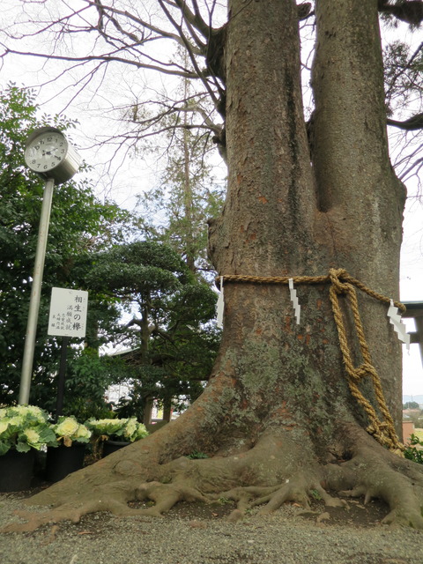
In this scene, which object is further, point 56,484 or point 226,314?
point 226,314

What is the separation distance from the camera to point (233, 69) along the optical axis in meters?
3.42

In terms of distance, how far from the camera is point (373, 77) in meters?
3.44

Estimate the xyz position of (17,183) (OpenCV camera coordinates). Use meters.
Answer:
(-2.91, -1.47, 6.50)

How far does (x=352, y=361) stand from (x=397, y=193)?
146 centimetres

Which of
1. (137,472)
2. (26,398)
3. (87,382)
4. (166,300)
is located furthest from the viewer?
(166,300)

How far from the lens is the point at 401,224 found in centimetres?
329

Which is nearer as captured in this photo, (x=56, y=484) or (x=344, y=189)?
(x=56, y=484)

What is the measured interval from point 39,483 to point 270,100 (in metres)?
3.31

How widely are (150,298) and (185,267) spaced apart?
0.79m

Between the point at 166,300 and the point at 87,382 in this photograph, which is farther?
the point at 166,300

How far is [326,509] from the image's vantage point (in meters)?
2.07

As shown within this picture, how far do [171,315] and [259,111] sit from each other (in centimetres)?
378

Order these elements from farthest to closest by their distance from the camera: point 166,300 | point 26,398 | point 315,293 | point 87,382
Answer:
point 166,300 > point 87,382 > point 26,398 > point 315,293

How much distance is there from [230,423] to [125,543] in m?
1.07

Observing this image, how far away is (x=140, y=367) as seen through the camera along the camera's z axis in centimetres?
558

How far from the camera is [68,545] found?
1.62 m

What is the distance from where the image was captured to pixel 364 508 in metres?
2.10

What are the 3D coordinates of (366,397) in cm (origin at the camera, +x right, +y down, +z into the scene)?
(96, 72, 271)

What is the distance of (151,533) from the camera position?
5.65 feet

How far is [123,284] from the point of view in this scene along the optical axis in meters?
5.78

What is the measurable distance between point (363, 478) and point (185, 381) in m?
3.92

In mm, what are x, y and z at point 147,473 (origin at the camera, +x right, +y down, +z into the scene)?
(-339, 1016, 2299)
